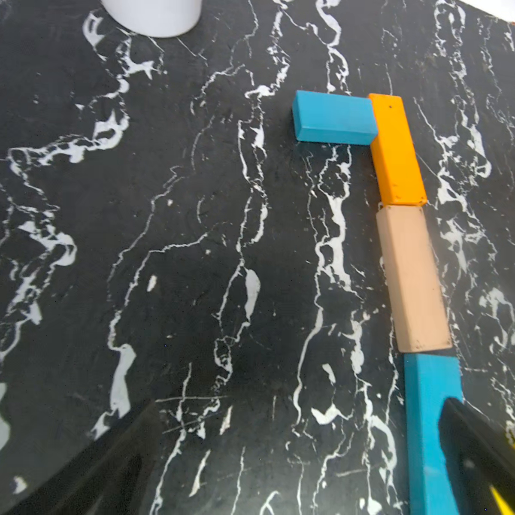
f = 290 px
1. In the direction the gripper is pointing, how far off is the tan block @ (419, 313)? Round it. Reply in plain English.
The fingertips would come level with the tan block @ (419, 313) after a forward move of 8 cm.
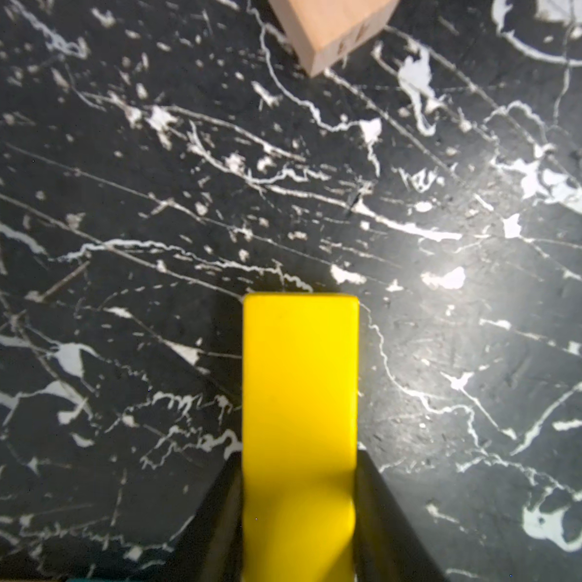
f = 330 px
2. In the direction the gripper is pointing, how far off is the tan block @ (329, 27)? Round it. Reply in plain English.
The fingertips would come level with the tan block @ (329, 27) after a forward move of 3 cm.
